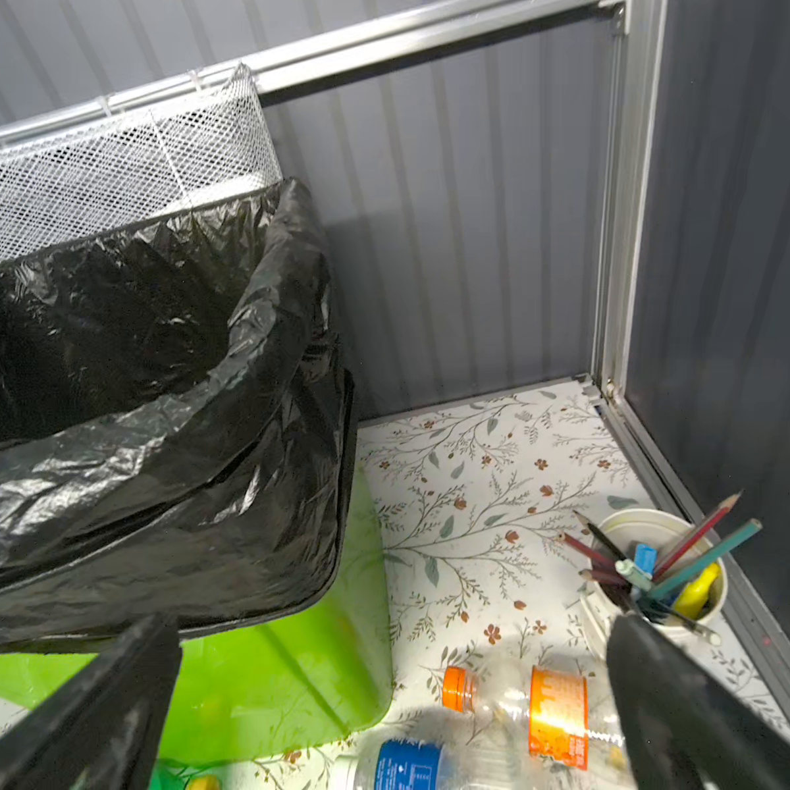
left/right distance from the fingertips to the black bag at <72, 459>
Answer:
left: 10.4 cm
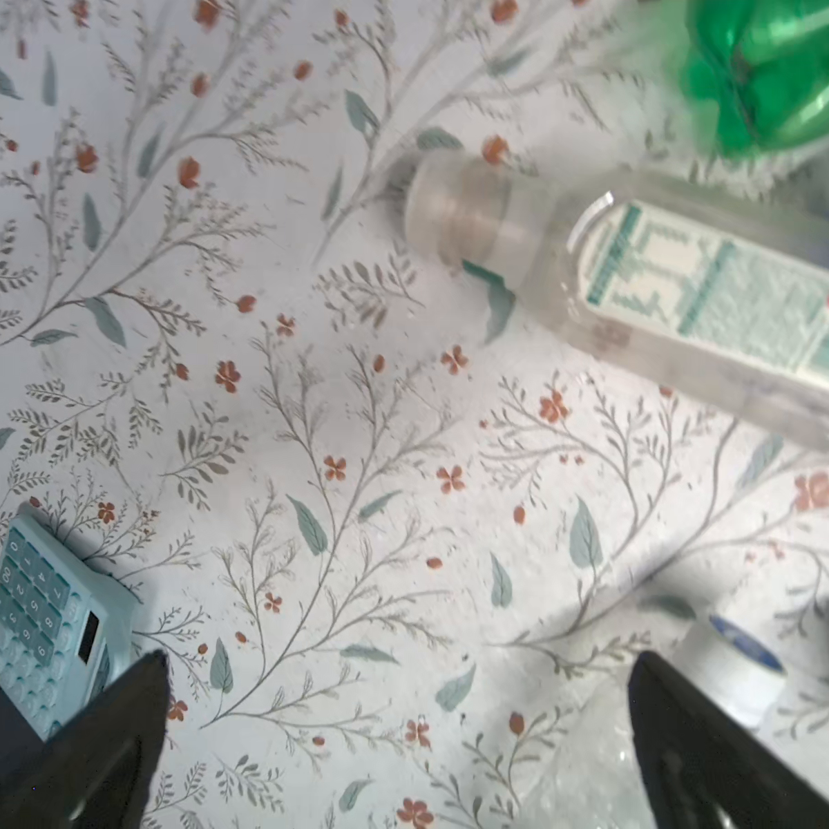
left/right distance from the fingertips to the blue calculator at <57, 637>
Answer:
left: 21.2 cm
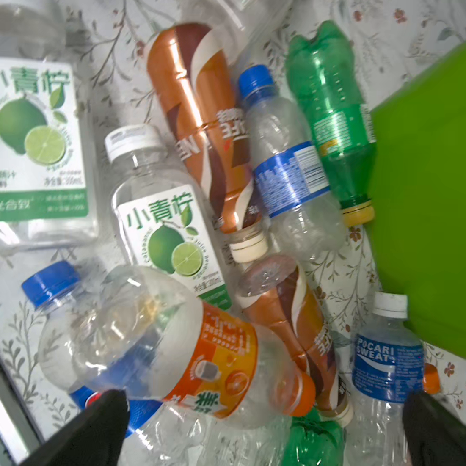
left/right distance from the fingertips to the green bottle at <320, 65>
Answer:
right: 4.7 cm
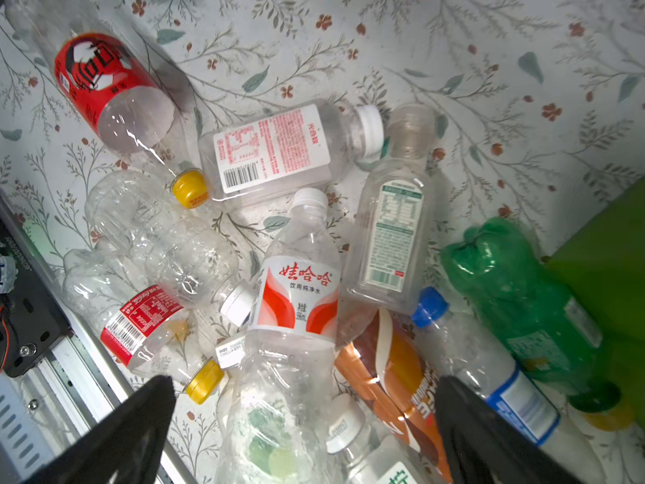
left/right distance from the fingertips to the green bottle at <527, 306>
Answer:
right: 15.8 cm
